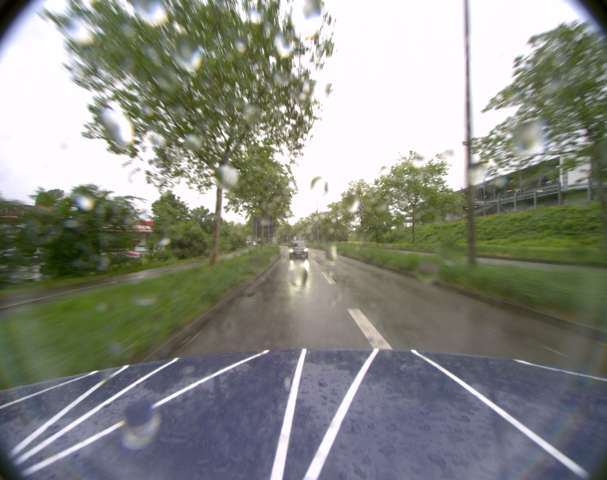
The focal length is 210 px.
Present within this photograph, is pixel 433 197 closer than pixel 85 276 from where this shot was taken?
No

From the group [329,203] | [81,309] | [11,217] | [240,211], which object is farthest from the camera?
[329,203]

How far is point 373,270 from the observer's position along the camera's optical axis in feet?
35.1

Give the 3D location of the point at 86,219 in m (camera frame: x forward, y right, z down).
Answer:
(10.25, -10.47, -1.11)

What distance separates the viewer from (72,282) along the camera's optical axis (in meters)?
9.60

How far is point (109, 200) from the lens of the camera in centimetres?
1235

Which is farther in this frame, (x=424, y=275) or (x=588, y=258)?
(x=588, y=258)

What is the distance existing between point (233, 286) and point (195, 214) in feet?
115

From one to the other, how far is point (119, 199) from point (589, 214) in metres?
43.6

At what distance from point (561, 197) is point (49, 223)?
8935 centimetres

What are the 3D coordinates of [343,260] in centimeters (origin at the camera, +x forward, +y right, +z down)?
(1567, 285, 136)

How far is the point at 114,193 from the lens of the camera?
12.9 metres

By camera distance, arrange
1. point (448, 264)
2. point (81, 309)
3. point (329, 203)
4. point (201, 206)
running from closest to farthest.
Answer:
1. point (81, 309)
2. point (448, 264)
3. point (201, 206)
4. point (329, 203)

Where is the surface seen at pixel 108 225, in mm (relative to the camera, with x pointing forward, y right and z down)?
(11296, -10393, -905)

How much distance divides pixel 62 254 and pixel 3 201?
396 cm

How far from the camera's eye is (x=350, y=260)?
15.7m

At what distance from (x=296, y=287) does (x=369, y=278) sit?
3.09 metres

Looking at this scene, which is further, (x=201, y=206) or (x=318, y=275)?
(x=201, y=206)

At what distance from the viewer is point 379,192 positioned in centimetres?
2798

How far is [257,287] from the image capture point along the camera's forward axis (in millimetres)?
8066

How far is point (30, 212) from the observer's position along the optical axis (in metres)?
8.42

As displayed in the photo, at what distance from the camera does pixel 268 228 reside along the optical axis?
100 feet

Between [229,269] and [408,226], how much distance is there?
76853 millimetres
